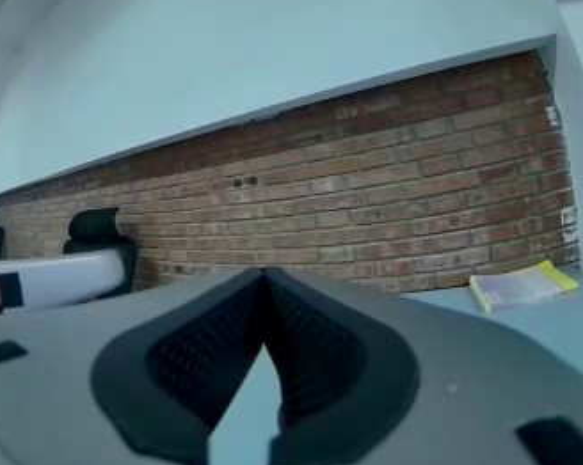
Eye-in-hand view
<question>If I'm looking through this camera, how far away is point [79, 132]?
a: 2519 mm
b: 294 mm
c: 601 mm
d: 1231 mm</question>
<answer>d</answer>
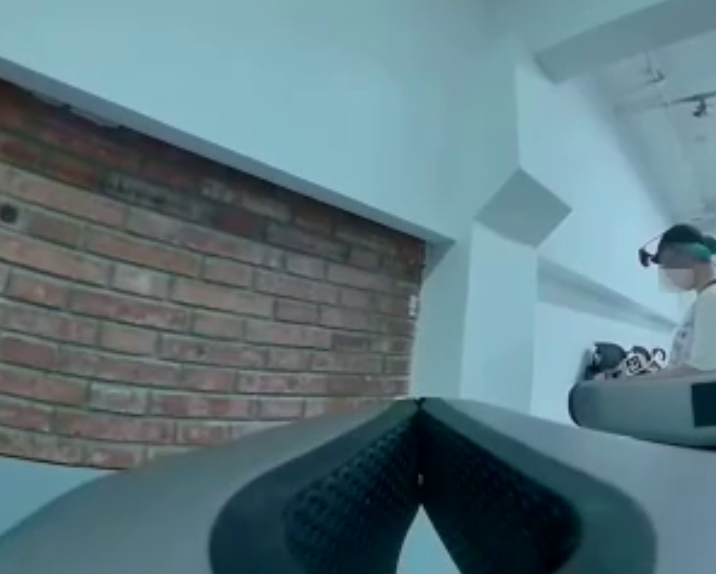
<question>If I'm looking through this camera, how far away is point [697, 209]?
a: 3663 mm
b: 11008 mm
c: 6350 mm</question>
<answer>a</answer>
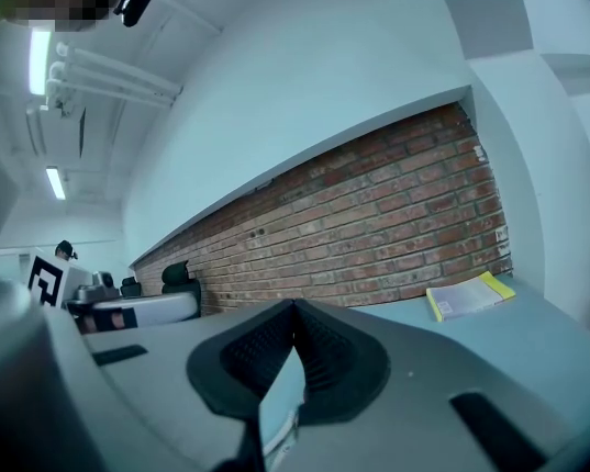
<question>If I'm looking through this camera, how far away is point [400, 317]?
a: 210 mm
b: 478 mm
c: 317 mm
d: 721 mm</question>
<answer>b</answer>
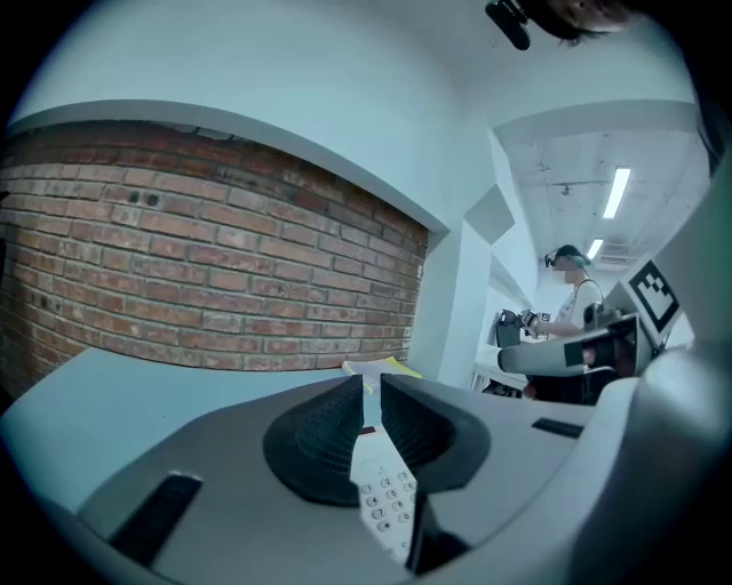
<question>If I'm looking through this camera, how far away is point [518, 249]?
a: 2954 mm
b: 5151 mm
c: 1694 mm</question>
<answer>c</answer>
